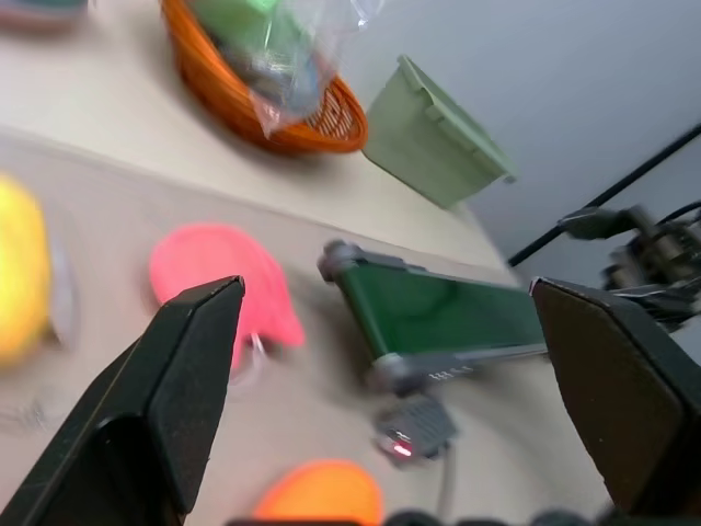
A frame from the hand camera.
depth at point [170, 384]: 6.3 centimetres
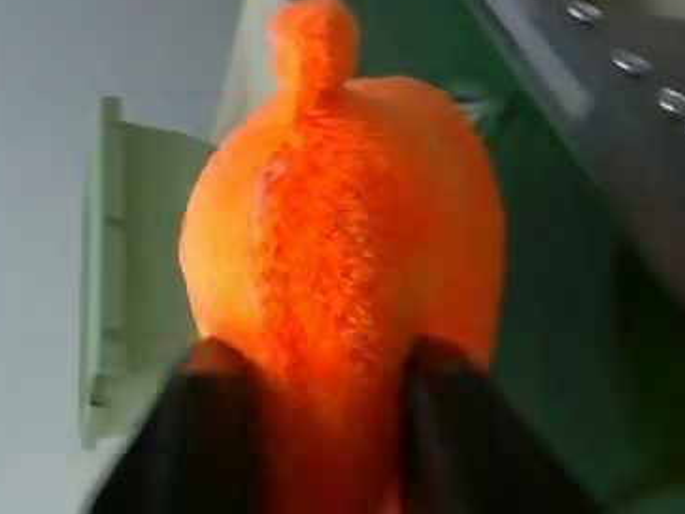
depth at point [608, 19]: 18.6 centimetres
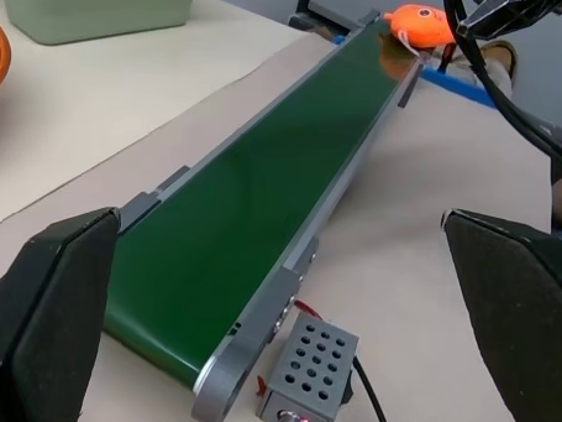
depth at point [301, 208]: 31.2 centimetres
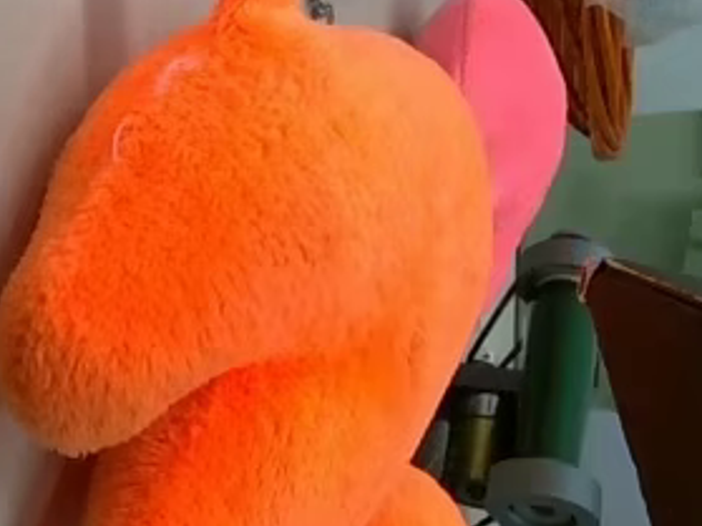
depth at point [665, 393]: 9.4 centimetres
